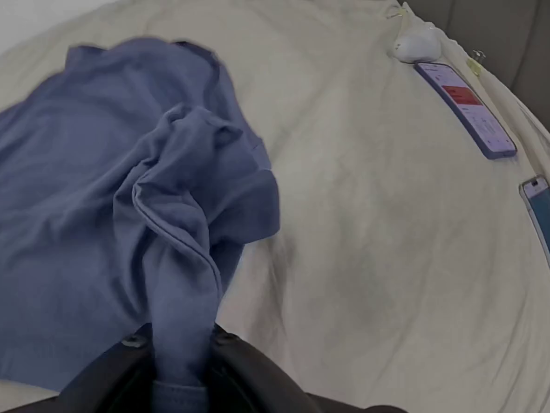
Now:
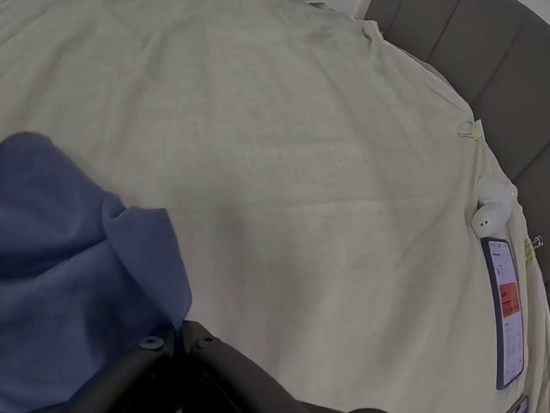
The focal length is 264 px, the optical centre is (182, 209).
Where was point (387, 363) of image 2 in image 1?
[320, 109]
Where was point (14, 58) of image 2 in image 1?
[57, 62]
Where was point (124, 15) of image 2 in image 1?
[120, 22]
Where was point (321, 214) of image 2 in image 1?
[254, 63]
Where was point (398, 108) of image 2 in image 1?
[319, 13]
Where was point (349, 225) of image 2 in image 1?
[273, 64]
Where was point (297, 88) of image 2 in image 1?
[237, 23]
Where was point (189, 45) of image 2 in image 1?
[167, 24]
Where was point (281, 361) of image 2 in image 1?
[242, 112]
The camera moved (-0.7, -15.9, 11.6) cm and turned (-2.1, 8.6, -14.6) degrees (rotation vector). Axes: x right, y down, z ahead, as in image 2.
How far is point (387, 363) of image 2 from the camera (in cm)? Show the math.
In image 1: (320, 109)
Lens distortion: too large to triangulate
Estimated depth ≈ 10.7 cm
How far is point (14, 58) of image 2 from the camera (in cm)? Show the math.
In image 1: (57, 62)
Lens distortion: too large to triangulate
Estimated depth ≈ 24.0 cm
